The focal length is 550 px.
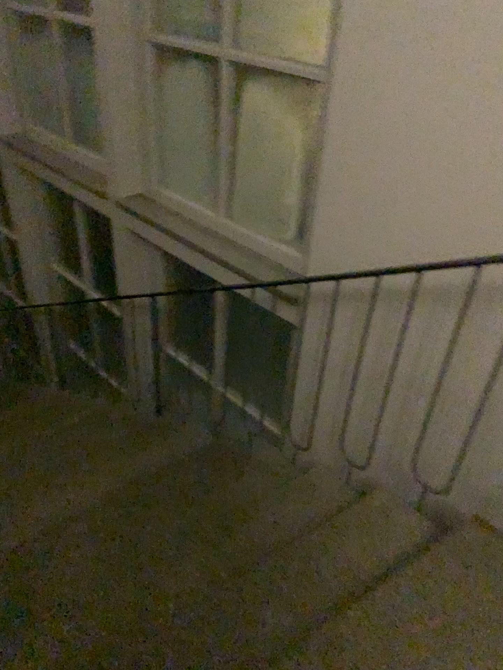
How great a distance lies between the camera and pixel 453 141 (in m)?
1.76

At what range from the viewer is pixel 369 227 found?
212 cm

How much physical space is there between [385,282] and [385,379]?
429 mm

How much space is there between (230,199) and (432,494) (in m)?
1.79

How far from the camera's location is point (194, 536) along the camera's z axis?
1999 mm

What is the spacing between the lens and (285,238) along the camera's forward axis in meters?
2.78

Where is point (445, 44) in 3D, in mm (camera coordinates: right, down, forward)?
(584, -850, 1664)

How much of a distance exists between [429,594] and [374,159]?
55.4 inches

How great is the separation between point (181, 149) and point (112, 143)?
0.49 metres

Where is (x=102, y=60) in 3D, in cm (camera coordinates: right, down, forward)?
(-82, -148, 308)

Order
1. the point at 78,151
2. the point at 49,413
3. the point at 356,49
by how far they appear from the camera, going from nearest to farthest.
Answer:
the point at 356,49
the point at 78,151
the point at 49,413

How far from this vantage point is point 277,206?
9.07ft

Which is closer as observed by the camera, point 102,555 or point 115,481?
point 102,555

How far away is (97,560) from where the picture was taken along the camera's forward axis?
2004 mm

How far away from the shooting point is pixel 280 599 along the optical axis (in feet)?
5.10

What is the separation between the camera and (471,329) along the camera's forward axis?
196 centimetres

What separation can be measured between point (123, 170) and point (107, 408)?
5.45ft

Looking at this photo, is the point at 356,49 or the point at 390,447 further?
the point at 390,447

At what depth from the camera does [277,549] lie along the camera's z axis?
1.74 m

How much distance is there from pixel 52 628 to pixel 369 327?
154 centimetres

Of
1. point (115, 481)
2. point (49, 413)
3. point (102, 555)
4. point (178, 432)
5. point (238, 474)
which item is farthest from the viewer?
point (49, 413)

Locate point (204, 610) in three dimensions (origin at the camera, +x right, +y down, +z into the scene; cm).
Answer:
(-13, 79, 156)
